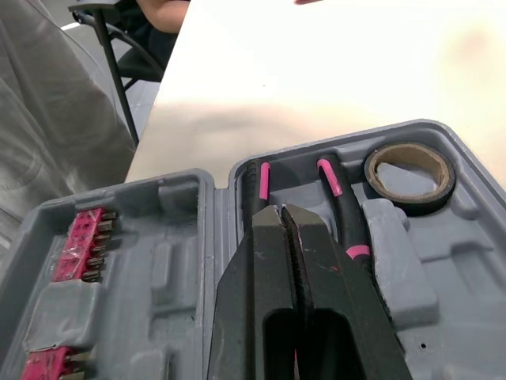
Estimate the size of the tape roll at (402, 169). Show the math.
Actual size ≈ 4.3 cm
Opposite edges: (375, 150), (446, 200)
Size in pixels = √((446 − 375)² + (200 − 150)²) = 87 px
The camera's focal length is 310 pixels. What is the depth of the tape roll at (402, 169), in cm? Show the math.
Depth = focal length × actual size ÷ size in pixels = 310 × 4.3 ÷ 87 = 15.3 cm
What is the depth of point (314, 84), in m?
0.24
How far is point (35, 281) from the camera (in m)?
0.18
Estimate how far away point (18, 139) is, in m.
0.49
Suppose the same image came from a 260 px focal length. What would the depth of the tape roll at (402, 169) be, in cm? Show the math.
Depth = focal length × actual size ÷ size in pixels = 260 × 4.3 ÷ 87 = 12.9 cm
